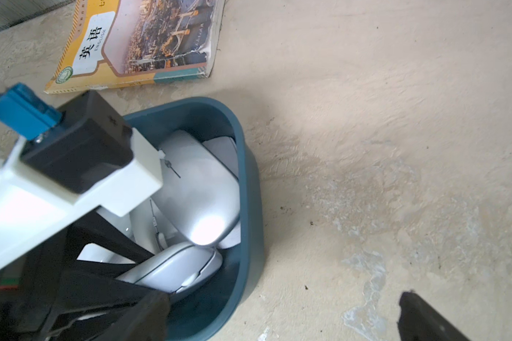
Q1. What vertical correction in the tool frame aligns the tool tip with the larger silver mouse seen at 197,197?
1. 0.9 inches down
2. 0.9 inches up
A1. 1

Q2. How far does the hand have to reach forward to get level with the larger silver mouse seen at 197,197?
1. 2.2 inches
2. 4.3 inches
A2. 2

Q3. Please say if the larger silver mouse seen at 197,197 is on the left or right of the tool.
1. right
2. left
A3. 2

